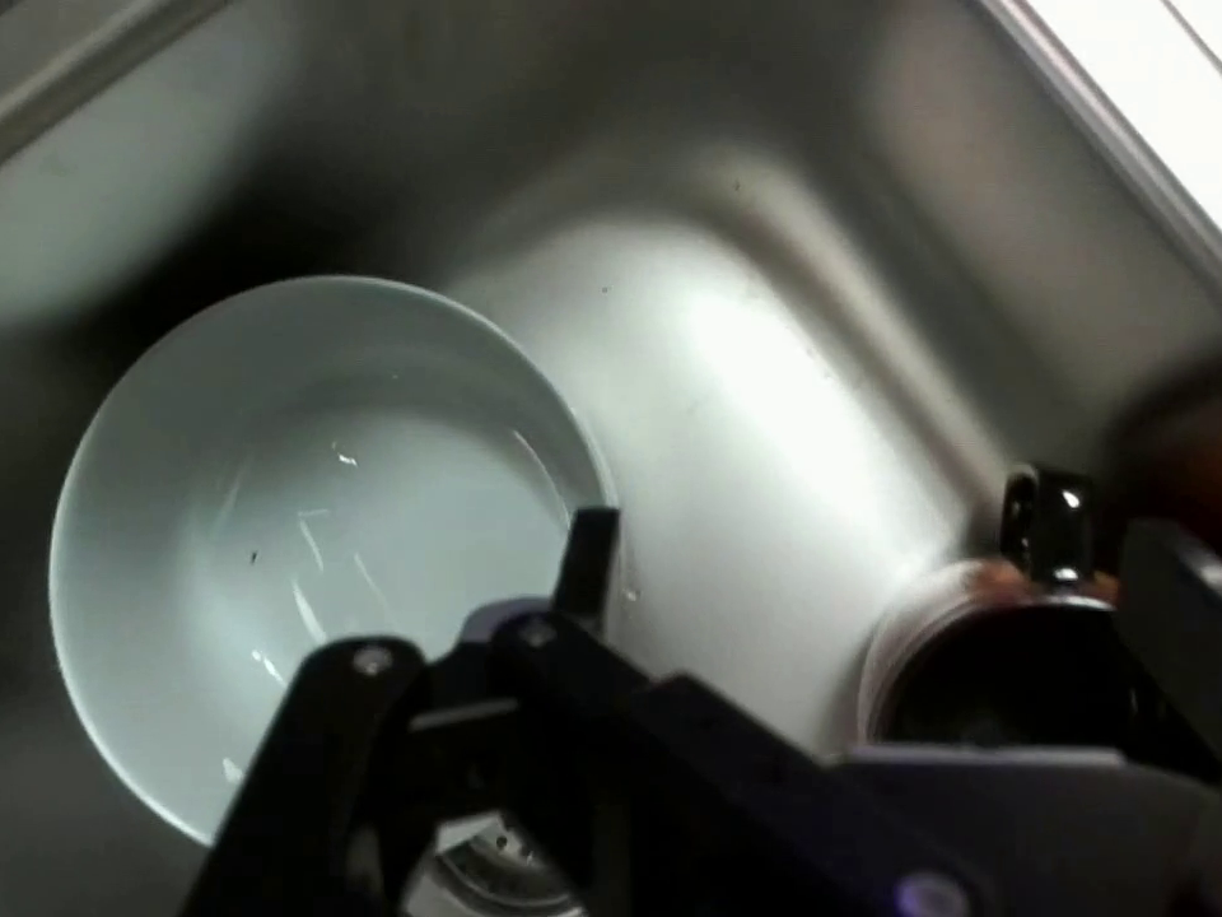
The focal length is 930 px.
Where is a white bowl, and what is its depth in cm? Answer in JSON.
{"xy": [339, 469], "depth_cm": 34.8}
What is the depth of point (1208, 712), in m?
0.132
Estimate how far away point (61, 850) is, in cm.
31.2
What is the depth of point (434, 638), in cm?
34.4
